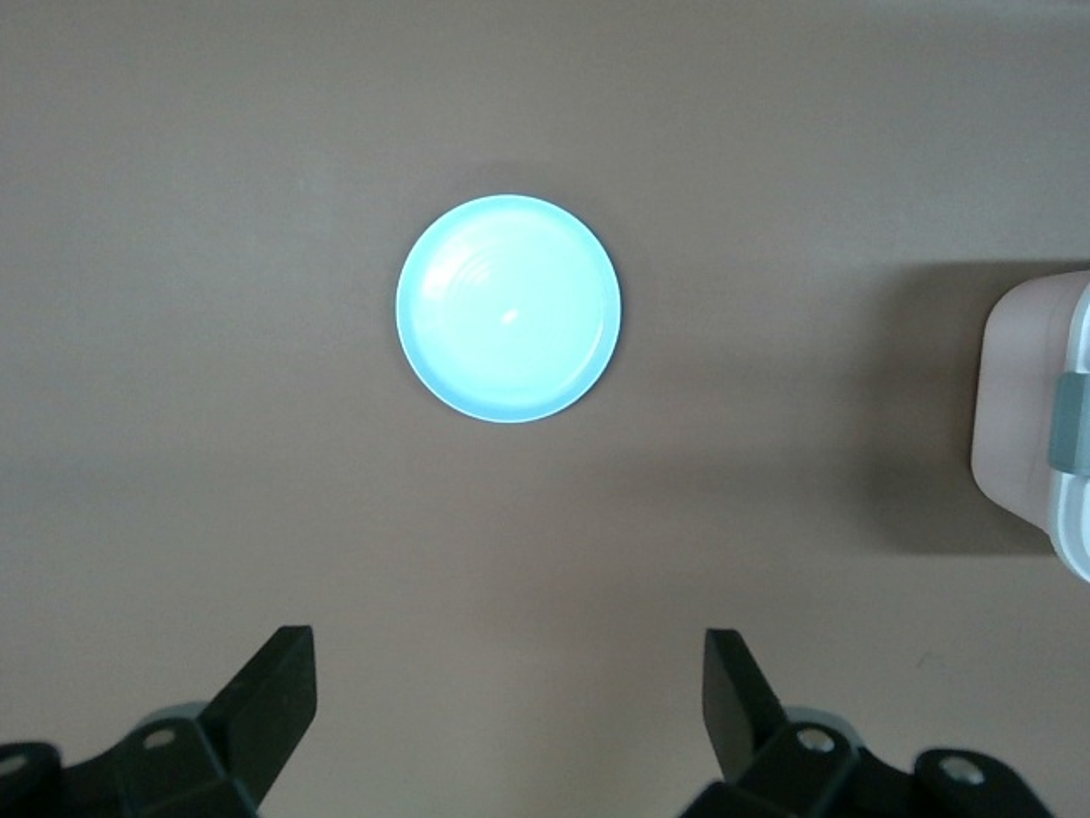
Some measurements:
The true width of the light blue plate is 18.6 centimeters.
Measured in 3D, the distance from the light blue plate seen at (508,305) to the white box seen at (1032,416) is 40.5 centimeters.
